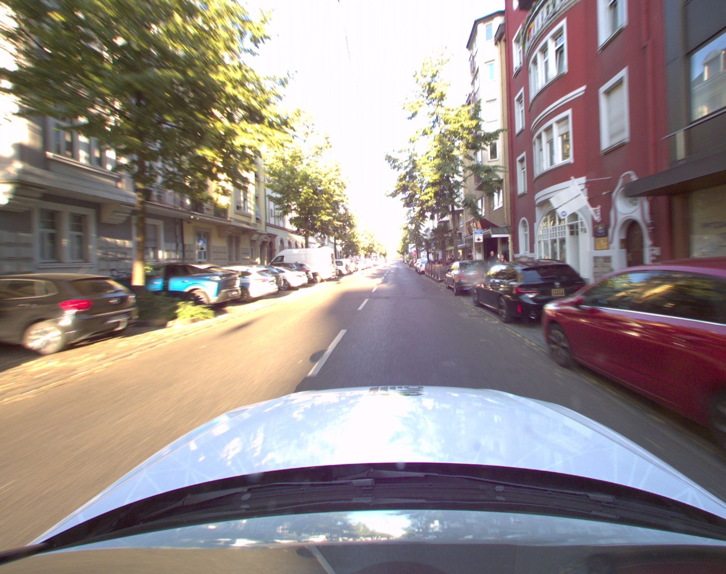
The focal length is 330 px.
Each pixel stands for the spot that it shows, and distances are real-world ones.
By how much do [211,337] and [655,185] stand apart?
10.8m

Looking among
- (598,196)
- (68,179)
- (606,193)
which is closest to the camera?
(606,193)

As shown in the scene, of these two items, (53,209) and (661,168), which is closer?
(661,168)

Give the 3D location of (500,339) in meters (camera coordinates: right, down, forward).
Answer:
(2.79, 1.03, 6.63)

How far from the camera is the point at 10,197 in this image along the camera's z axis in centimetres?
1112

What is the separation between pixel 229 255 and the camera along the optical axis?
1019 inches

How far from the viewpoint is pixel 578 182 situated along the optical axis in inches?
481

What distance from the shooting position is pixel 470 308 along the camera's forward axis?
34.4ft

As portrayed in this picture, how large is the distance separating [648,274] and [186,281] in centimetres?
1199

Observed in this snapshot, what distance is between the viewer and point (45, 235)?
509 inches

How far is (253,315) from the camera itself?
36.2 feet

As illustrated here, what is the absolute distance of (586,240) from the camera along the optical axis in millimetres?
12288

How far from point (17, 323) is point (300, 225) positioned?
20.3m

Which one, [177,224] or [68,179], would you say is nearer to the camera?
[68,179]

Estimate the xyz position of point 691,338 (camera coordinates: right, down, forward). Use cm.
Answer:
(259, 40, 246)

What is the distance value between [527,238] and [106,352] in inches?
747

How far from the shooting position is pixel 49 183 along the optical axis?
11.7 m

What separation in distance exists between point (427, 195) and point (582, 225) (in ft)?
25.5

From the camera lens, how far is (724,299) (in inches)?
92.6

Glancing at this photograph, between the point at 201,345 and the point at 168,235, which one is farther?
the point at 168,235

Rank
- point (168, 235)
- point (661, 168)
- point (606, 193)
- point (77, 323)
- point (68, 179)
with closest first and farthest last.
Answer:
point (77, 323)
point (661, 168)
point (606, 193)
point (68, 179)
point (168, 235)

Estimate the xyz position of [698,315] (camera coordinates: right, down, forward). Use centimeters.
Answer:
(279, 24, 258)

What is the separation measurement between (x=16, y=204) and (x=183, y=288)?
225 inches
